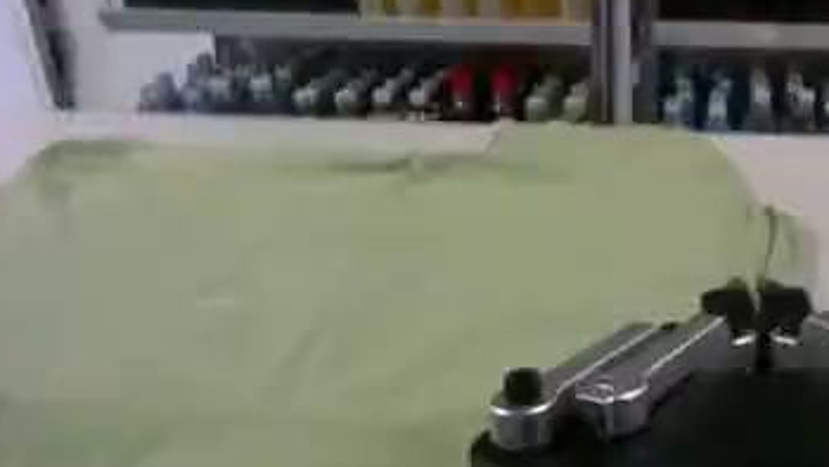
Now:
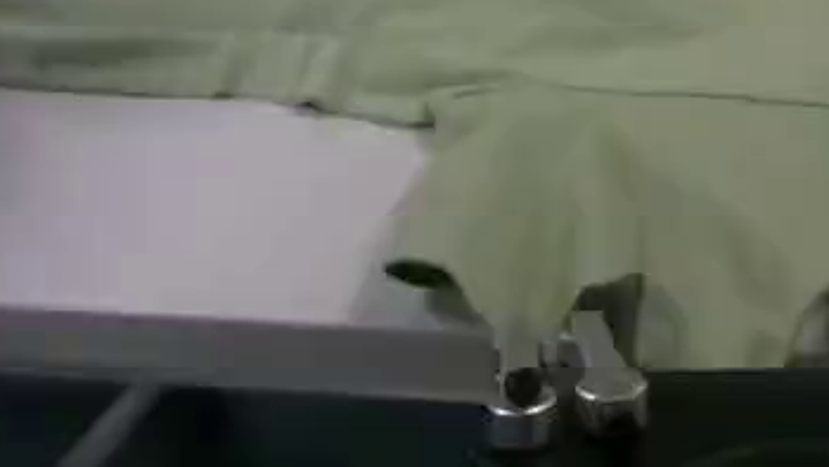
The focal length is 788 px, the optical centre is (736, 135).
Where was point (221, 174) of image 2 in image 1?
out of view
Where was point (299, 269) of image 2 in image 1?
out of view
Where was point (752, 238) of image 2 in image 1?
out of view
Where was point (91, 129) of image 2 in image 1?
out of view
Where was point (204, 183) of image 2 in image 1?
out of view
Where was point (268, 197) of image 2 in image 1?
out of view
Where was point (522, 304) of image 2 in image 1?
out of view
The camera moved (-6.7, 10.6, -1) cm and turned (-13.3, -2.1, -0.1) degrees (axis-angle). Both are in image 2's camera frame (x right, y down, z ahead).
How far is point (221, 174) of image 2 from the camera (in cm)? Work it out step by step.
Match in image 1: out of view, so can't triangulate
Estimated depth ≈ 27.9 cm
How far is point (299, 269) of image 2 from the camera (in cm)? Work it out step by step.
Match in image 1: out of view, so can't triangulate
Estimated depth ≈ 23.9 cm
